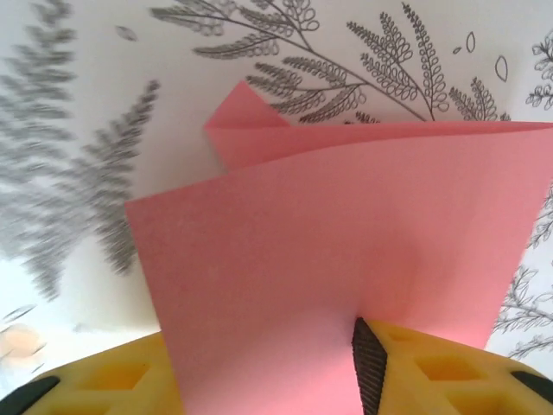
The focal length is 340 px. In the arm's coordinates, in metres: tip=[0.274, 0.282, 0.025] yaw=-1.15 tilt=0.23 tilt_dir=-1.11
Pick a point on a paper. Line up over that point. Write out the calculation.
Paper: at (328, 242)
Where the gripper would land: (283, 335)
Gap right in the image ≈ 0.009 m
Gap up in the image ≈ 0.032 m
Image right, in the arm's axes = (cos(yaw), sin(yaw)) = (cos(-1.15), sin(-1.15)) = (0.408, -0.913)
Image up, in the arm's axes = (-sin(yaw), cos(yaw)) = (0.913, 0.408)
Move = gap right * image right + gap up * image up = 0.009 * (0.408, -0.913) + 0.032 * (0.913, 0.408) = (0.033, 0.005) m
Goal = tip + move = (0.274, 0.282) + (0.033, 0.005) = (0.307, 0.287) m
Distance to move = sqrt(0.033^2 + 0.005^2) = 0.033 m
Lined up already (within 0.02 m)? 0.033 >= 0.02, so no
